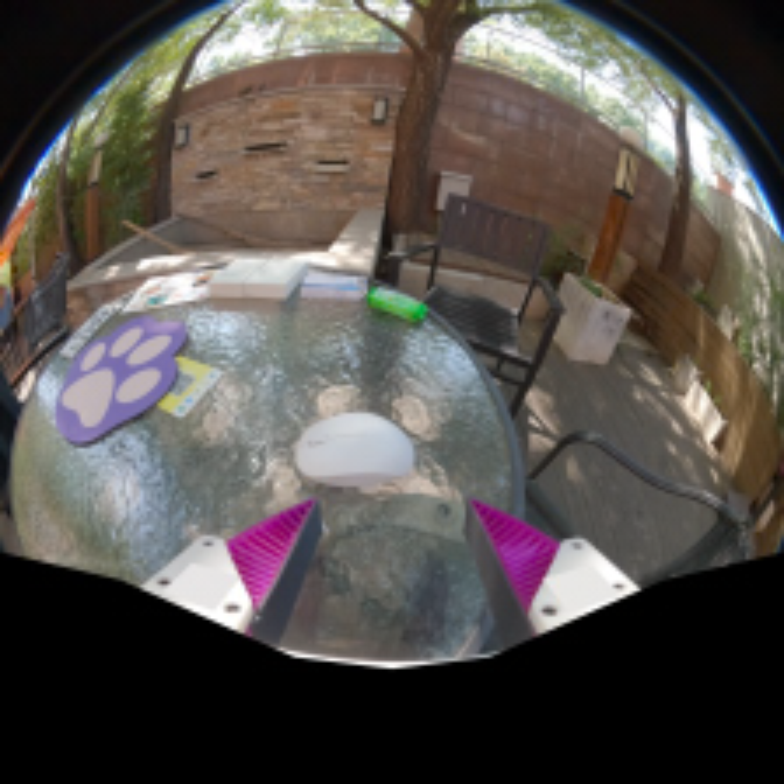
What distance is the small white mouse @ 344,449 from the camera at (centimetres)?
23.6cm
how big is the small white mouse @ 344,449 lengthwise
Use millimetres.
95mm
